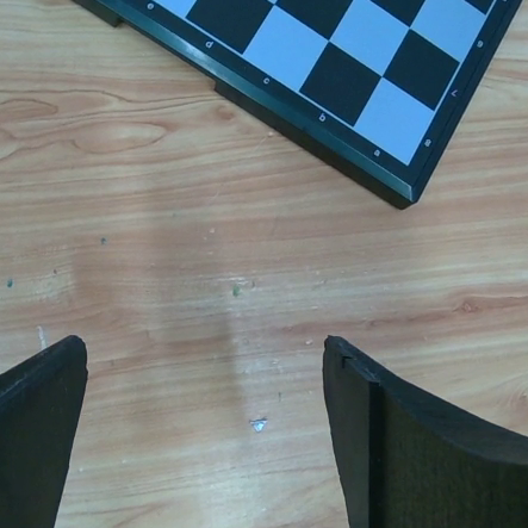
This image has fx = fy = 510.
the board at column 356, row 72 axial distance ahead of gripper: 16.0 cm
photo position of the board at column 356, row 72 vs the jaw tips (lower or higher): higher
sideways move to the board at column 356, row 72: right 7.1 cm
